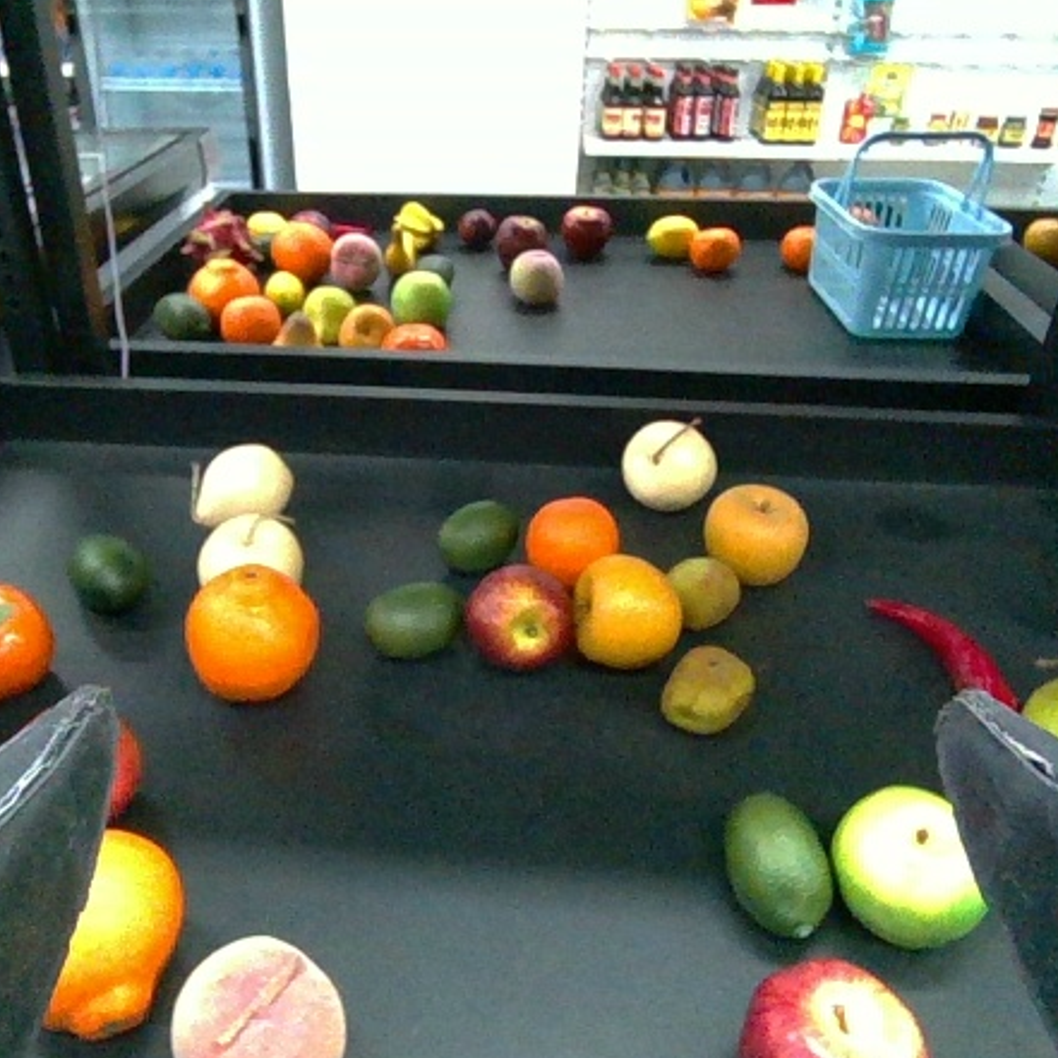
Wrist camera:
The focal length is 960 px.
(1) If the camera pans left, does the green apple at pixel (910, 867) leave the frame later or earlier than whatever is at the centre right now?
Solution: earlier
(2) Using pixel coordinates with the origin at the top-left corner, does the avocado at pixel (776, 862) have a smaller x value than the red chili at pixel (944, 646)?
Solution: yes
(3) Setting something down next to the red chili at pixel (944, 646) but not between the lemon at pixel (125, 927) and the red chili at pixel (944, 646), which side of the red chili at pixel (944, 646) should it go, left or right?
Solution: right
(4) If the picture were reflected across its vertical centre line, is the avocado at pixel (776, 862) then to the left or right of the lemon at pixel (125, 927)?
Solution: left
